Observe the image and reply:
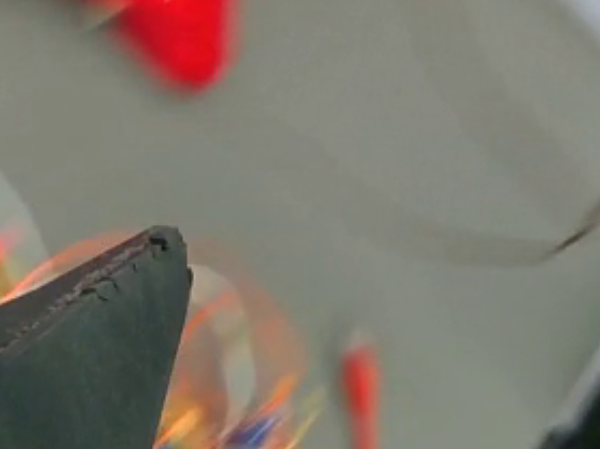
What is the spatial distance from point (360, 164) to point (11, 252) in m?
0.219

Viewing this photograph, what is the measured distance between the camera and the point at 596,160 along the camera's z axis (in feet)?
2.135

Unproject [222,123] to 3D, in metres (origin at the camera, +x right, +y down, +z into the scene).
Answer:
(-0.046, -0.063, 0.524)

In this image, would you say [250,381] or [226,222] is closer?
[250,381]

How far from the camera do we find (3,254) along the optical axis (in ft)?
1.430

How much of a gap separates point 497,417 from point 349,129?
206mm

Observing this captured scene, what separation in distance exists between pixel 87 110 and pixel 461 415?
10.89 inches

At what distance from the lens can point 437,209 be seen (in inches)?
22.04

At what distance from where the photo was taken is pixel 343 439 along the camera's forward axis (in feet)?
1.502

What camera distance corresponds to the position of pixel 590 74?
0.701 m

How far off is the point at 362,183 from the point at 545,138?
7.15 inches

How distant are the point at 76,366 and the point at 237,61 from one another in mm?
457

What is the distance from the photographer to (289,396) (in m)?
0.457

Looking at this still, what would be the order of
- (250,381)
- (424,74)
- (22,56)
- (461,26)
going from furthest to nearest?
(461,26) → (424,74) → (22,56) → (250,381)

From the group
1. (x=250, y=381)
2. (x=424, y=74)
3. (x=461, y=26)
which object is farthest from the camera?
(x=461, y=26)

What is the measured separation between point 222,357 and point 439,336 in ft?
0.451

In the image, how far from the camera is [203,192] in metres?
0.495

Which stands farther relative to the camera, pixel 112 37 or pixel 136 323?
pixel 112 37

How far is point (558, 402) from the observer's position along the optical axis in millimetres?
525

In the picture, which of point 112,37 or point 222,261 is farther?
point 112,37

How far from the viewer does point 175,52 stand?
0.512 m

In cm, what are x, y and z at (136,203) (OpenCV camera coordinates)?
(-8.7, -1.3, 47.6)

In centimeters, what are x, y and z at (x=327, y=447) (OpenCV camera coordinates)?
(1.6, 11.5, 45.3)
